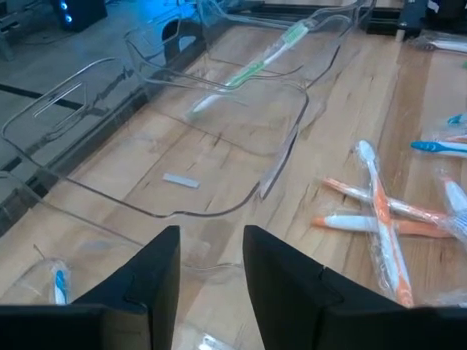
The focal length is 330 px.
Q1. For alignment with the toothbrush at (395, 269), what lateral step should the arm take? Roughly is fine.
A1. right: 154 millimetres

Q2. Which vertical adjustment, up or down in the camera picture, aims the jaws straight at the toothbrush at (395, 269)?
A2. down

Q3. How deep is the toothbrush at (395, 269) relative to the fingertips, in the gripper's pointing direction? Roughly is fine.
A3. roughly 119 millimetres

